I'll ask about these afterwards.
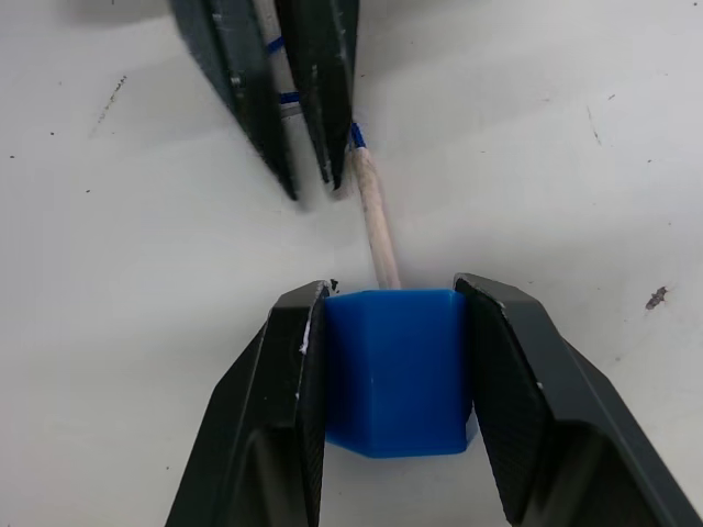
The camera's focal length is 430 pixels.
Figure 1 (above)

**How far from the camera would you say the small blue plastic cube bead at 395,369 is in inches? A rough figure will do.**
3 in

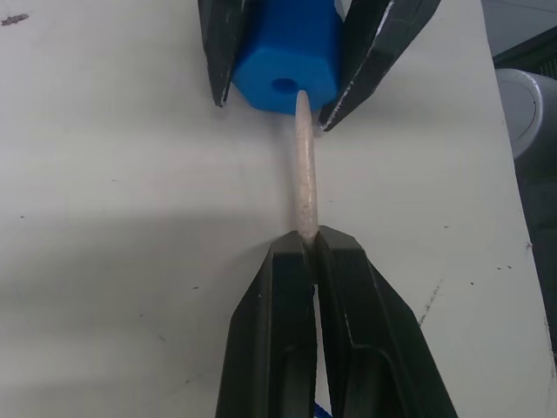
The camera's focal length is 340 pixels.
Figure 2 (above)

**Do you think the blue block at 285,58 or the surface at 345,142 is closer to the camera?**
the blue block at 285,58

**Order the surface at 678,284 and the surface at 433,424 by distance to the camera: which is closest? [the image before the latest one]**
the surface at 433,424

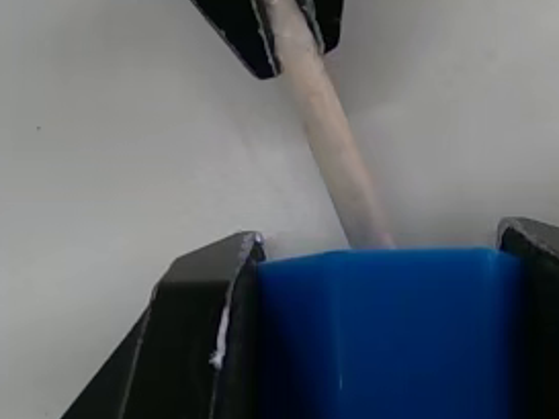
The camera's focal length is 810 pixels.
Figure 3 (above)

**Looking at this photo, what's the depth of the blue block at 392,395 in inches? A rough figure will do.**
3 in

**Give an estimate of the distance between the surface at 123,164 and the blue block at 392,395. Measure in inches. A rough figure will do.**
2 in

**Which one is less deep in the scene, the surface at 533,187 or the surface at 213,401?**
the surface at 213,401

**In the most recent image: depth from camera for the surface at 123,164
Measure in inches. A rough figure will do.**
4 in

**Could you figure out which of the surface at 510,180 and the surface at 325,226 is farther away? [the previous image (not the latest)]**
the surface at 510,180

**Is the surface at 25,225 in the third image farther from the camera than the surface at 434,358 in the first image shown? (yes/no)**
yes

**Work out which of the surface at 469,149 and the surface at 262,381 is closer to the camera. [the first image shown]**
the surface at 262,381

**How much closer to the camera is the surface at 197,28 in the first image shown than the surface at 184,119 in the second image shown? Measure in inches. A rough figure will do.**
1 in

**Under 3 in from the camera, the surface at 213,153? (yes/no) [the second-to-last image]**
no

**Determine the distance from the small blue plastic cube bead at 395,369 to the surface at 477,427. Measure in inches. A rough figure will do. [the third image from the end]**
1 in

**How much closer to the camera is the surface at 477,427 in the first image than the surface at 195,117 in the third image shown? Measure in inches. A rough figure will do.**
1 in

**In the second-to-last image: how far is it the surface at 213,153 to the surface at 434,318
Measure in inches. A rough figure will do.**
3 in

